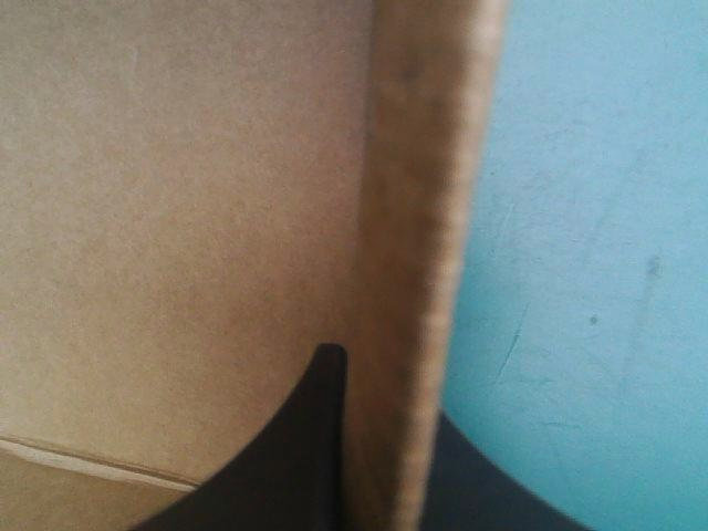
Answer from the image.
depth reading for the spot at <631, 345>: 27.0 cm.
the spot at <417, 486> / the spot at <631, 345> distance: 23.9 cm.
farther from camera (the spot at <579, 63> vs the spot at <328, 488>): The spot at <579, 63>.
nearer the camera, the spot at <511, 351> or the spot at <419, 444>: The spot at <419, 444>.
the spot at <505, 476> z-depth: 7.3 cm.
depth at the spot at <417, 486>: 6.9 cm.
